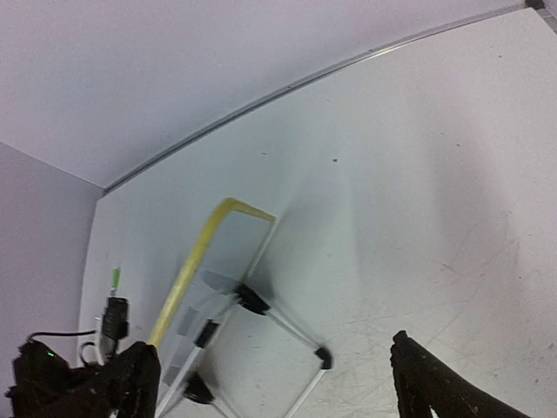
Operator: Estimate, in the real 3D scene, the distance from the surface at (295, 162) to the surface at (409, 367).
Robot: 33.9 centimetres
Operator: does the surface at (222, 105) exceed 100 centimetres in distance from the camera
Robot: No
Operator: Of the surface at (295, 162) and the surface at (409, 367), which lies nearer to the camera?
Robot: The surface at (409, 367)
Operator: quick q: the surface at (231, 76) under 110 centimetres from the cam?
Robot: Yes
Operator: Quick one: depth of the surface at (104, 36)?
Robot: 36.8 centimetres
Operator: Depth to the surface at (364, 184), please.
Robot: 33.3 centimetres
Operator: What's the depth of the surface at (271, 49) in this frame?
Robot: 42.3 centimetres
